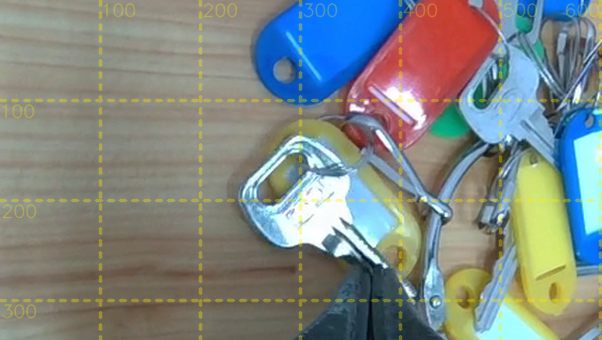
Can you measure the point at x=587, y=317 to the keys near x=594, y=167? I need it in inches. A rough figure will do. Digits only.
2
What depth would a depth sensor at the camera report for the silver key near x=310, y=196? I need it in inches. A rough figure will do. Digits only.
5
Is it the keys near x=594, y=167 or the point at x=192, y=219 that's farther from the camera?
keys near x=594, y=167
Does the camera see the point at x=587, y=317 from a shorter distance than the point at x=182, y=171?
No.
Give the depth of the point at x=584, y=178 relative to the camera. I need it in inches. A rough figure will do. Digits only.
6
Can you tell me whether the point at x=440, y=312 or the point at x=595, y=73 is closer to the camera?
point at x=440, y=312
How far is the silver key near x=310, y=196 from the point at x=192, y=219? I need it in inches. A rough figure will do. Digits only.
1
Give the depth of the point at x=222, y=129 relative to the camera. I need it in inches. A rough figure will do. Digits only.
5
